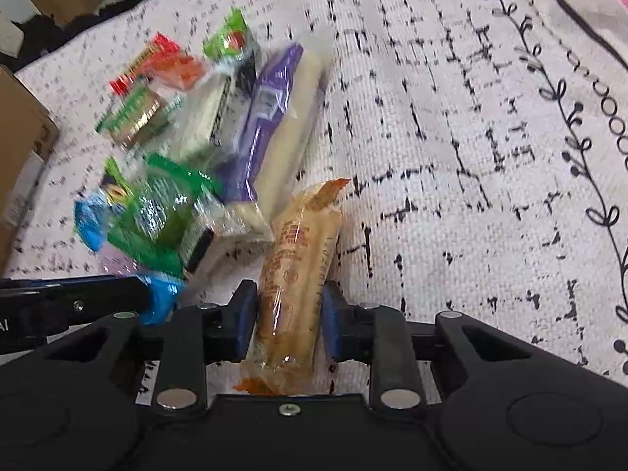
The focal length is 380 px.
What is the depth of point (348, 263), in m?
0.172
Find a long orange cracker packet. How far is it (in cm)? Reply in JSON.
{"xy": [305, 239], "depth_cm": 14.4}
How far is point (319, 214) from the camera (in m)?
0.156
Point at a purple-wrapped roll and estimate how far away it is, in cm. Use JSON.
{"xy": [269, 126], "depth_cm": 20.4}
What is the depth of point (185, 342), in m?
0.075
